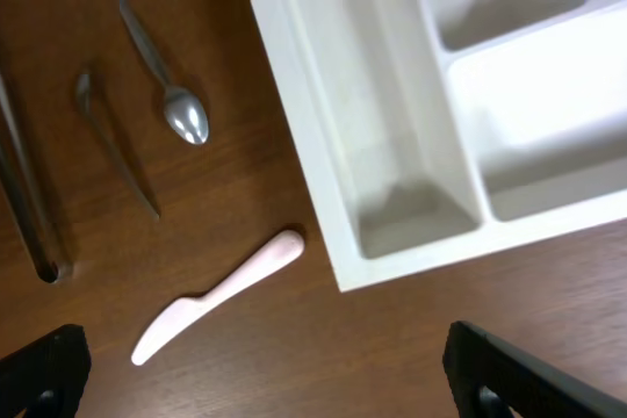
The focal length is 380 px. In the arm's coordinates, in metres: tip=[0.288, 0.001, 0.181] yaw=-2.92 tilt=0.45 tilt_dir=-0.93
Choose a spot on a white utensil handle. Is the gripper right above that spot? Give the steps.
White utensil handle: pixel (282, 250)
Going straight down, the gripper lands at: (317, 243)
Error right in the image ~ -0.025 m
Error up in the image ~ -0.005 m
Image right, in the arm's axes = (cos(yaw), sin(yaw)) = (cos(-2.92), sin(-2.92)) = (-0.976, -0.220)
Image up, in the arm's axes = (-sin(yaw), cos(yaw)) = (0.220, -0.976)
Move = error right * image right + error up * image up = -0.025 * (-0.976, -0.220) + (-0.005) * (0.220, -0.976) = (0.023, 0.010) m
Target = tip + move = (0.288, 0.001) + (0.023, 0.010) = (0.311, 0.011) m
Distance to move = sqrt(0.023**2 + 0.010**2) = 0.025 m
Lined up (within 0.02 m)? 0.025 >= 0.02, so no
